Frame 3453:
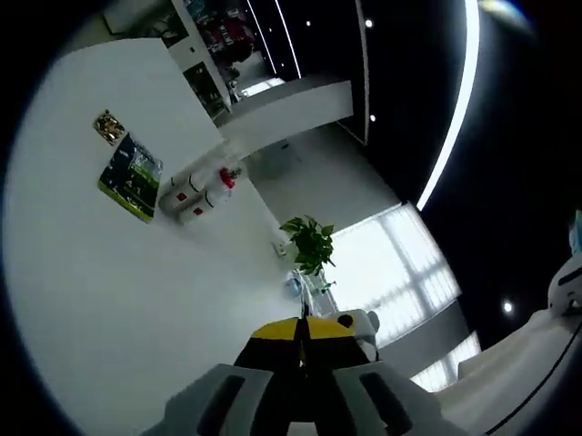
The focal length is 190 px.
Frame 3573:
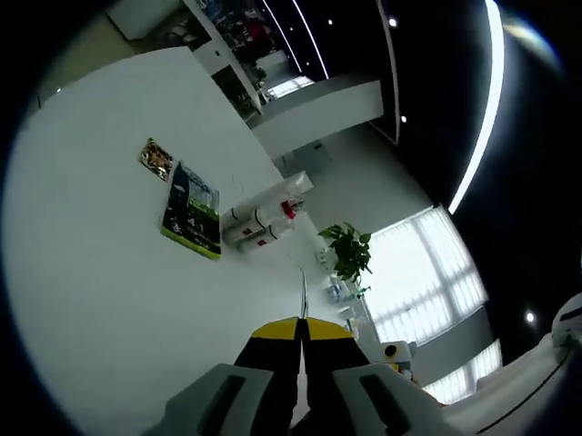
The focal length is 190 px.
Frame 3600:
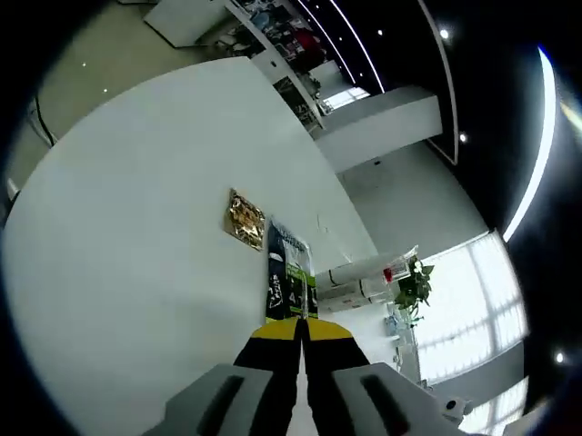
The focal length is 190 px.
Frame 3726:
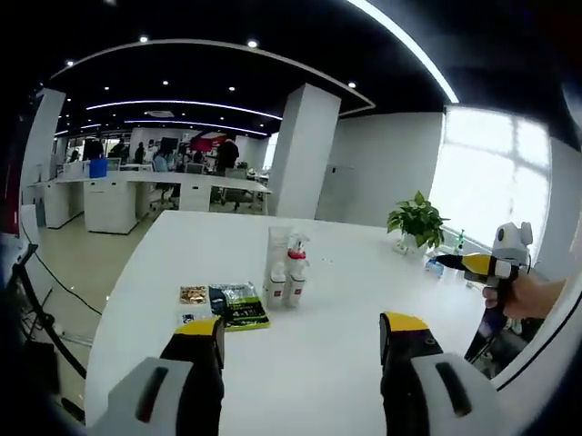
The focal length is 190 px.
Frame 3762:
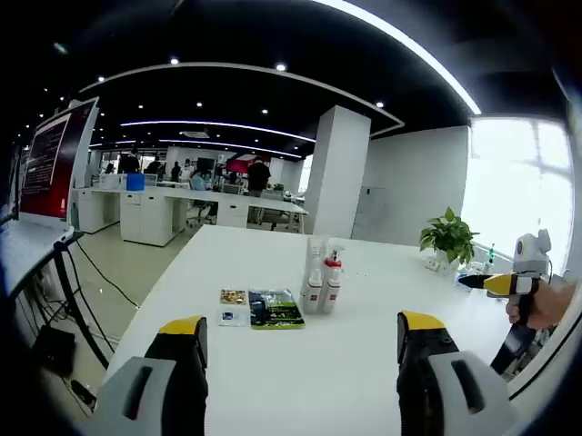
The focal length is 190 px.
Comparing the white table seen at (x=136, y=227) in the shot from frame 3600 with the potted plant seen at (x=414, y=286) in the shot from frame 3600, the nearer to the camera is the white table.
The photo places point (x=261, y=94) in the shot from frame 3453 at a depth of 2.35 m.
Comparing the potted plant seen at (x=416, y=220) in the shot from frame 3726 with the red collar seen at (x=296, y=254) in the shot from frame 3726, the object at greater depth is the potted plant.
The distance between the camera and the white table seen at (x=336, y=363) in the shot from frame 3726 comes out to 0.29 m.
